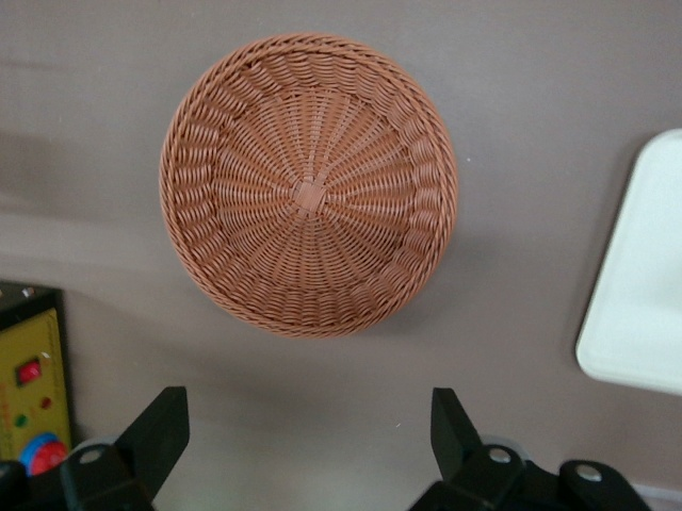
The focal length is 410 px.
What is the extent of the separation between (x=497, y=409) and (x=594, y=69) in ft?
1.234

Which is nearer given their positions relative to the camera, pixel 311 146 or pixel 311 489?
pixel 311 146

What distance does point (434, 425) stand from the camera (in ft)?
0.469

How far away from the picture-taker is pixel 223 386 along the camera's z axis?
529 mm

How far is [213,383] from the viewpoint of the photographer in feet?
1.737

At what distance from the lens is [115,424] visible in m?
0.566

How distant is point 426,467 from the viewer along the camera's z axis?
523 millimetres

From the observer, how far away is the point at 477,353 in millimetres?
475

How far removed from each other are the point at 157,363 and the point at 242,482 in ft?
0.667

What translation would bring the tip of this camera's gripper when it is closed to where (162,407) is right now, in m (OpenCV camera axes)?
(-0.045, -0.006, -0.034)

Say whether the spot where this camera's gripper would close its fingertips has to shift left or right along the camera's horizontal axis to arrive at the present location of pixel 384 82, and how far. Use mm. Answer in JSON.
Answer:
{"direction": "right", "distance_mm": 49}

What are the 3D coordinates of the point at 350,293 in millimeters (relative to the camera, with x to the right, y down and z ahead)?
(7, 35, 455)

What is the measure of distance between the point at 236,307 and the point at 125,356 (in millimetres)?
211

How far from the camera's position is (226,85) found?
0.394 meters

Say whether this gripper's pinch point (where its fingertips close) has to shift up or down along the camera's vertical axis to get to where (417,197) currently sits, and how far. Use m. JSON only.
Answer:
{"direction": "up", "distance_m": 0.116}

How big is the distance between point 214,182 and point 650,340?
19.85 inches

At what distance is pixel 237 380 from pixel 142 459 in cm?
42.7

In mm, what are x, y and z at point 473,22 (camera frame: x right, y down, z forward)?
(124, -227, 391)

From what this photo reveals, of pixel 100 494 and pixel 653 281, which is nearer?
pixel 100 494

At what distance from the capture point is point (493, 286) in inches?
17.85

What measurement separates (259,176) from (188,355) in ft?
0.820

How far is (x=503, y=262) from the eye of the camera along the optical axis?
44.5 centimetres

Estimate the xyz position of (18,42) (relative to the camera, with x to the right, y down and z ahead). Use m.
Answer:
(-0.352, -0.237, 0.448)

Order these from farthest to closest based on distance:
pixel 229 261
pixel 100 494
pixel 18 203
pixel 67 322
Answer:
1. pixel 67 322
2. pixel 18 203
3. pixel 229 261
4. pixel 100 494

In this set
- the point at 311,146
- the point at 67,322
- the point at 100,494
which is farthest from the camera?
the point at 67,322

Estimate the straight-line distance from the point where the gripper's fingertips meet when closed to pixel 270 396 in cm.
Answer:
38.9

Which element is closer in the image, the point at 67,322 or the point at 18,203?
the point at 18,203
